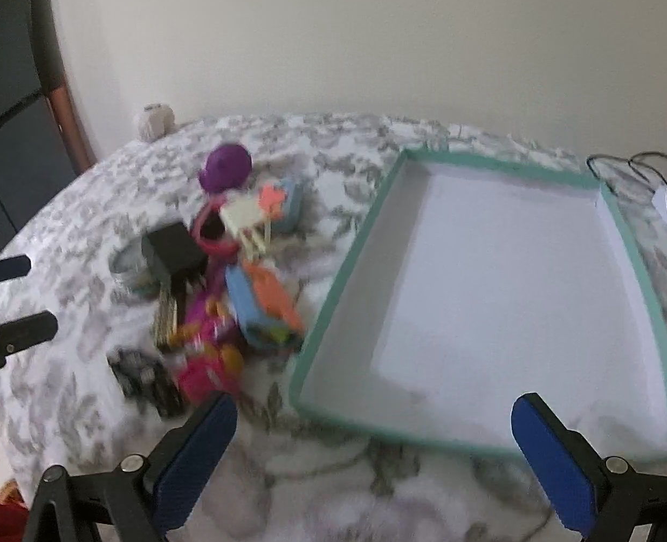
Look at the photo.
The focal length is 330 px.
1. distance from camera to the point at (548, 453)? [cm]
6.8
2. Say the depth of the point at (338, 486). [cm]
14.5
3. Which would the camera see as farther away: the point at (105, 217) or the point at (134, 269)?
point at (105, 217)
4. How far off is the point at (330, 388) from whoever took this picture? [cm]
18.7
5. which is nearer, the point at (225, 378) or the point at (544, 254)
point at (225, 378)
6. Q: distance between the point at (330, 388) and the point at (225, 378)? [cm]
6.2
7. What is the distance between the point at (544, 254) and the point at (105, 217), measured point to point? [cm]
57.8
